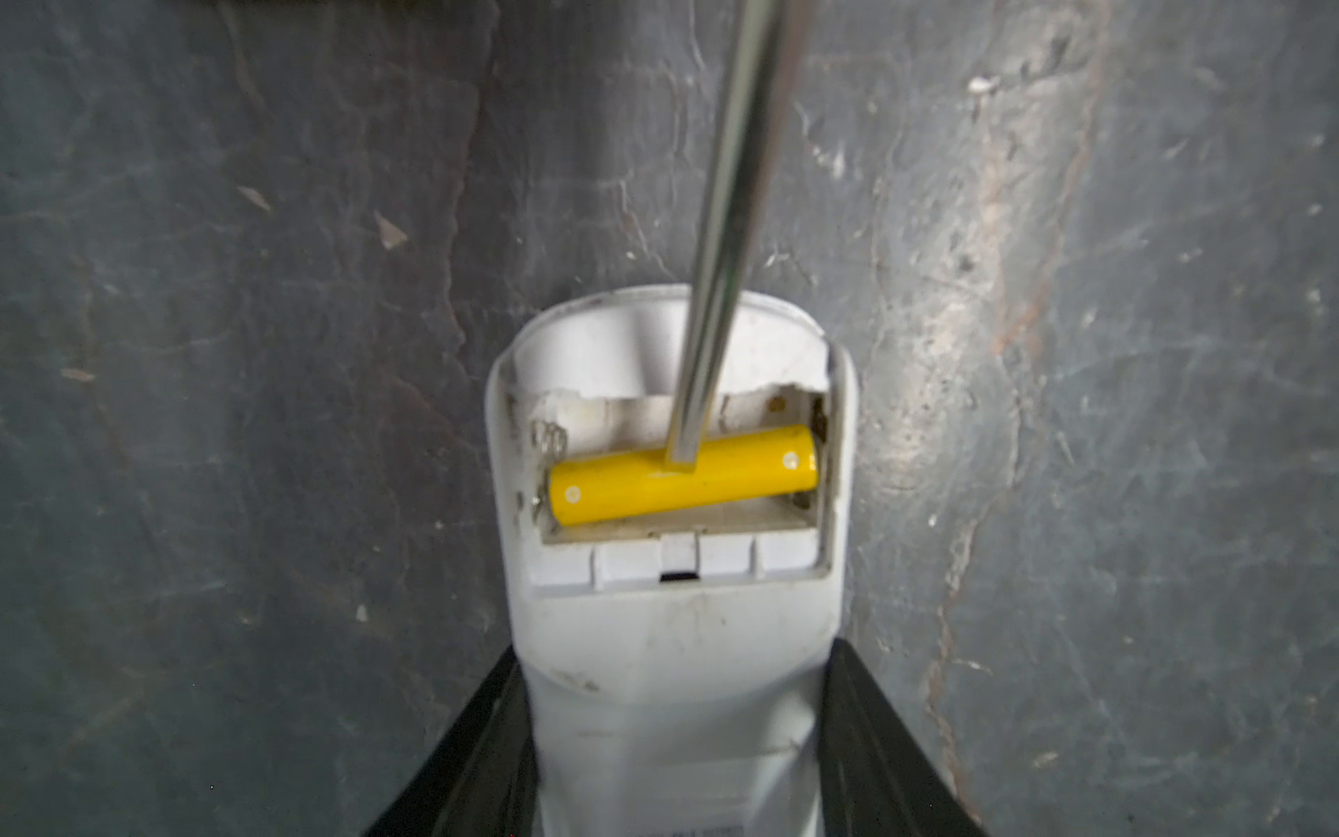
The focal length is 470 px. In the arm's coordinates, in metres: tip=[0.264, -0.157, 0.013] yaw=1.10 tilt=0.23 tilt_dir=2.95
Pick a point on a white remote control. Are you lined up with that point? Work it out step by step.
White remote control: pixel (674, 653)
Spot straight below the gripper: (674, 675)
Gap right in the picture ≈ 0.001 m
Gap up in the picture ≈ 0.016 m
Picture right, in the arm's axes = (cos(yaw), sin(yaw)) = (cos(1.10), sin(1.10)) = (0.454, 0.891)
Picture up, in the arm's axes = (-sin(yaw), cos(yaw)) = (-0.891, 0.454)
Move = gap right × picture right + gap up × picture up = 0.001 × (0.454, 0.891) + 0.016 × (-0.891, 0.454) = (-0.014, 0.008) m
Goal = tip + move = (0.264, -0.157) + (-0.014, 0.008) = (0.250, -0.149) m
Length of the move = √((-0.014)² + 0.008²) = 0.016 m
Lined up (within 0.02 m)? 0.016 < 0.02, so yes
